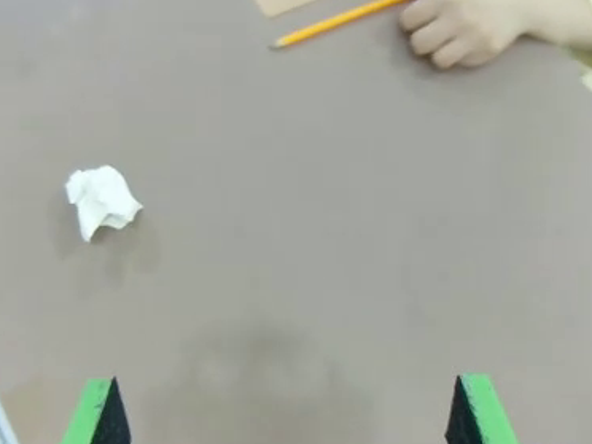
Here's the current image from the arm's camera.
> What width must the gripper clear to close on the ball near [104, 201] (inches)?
1.7 inches
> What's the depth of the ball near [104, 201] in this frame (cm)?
40.7 centimeters
